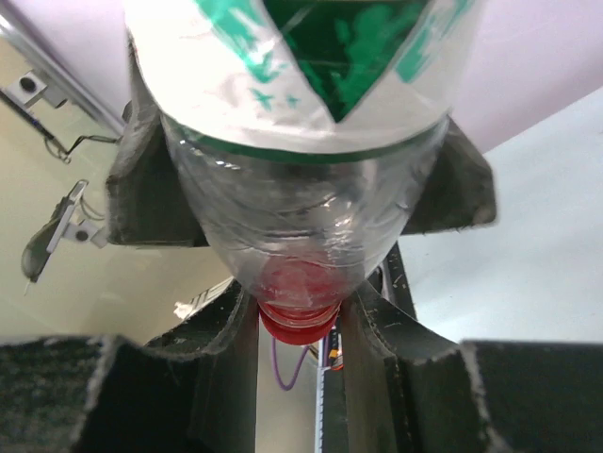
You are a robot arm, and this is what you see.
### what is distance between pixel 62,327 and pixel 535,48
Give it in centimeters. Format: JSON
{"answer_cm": 166}

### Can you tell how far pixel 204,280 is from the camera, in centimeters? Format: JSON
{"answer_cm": 110}

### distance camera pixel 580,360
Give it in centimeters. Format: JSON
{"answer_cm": 3}

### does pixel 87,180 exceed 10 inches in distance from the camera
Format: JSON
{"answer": true}

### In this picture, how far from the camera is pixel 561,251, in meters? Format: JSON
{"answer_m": 0.43}

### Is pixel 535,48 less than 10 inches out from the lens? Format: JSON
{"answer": false}

